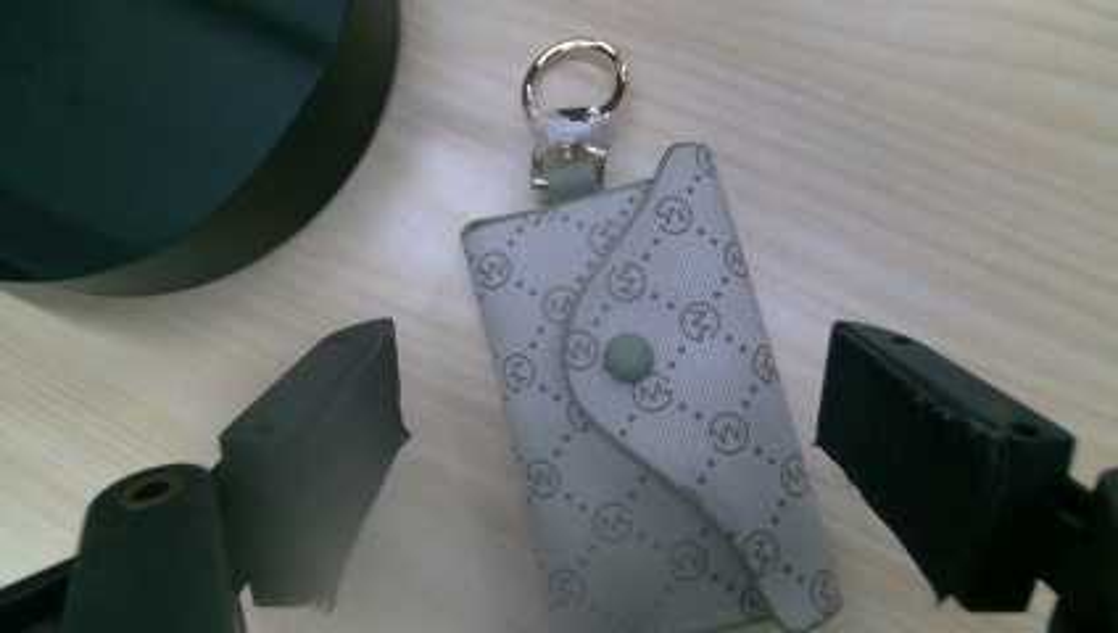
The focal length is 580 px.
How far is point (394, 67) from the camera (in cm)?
16.0
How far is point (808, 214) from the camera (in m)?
0.149
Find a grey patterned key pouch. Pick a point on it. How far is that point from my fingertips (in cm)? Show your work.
Where the fingertips would meet: at (603, 349), depth ≈ 11.2 cm
Grey patterned key pouch: at (681, 544), depth ≈ 12.3 cm
Ahead = object depth − fingertip depth = 12.3 − 11.2 = 1.1 cm
Right of the fingertips ≈ 1.8 cm
Down from the fingertips ≈ 4.3 cm
Total distance = √(ahead² + right² + down²) = √(1.1² + 1.8² + 4.3²) = 4.8 cm
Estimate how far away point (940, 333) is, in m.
0.145
